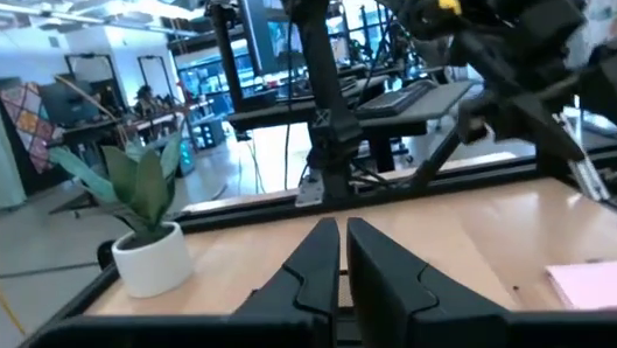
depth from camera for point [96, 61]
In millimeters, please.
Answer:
It's roughly 4721 millimeters from the lens.
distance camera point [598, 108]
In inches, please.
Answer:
Point [598, 108] sits about 13.6 inches away.
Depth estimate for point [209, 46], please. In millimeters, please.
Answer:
4891 millimeters.
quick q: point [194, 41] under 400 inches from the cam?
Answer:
yes
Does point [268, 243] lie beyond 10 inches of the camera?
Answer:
yes
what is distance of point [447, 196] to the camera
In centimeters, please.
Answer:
Point [447, 196] sits about 64.2 centimeters away.
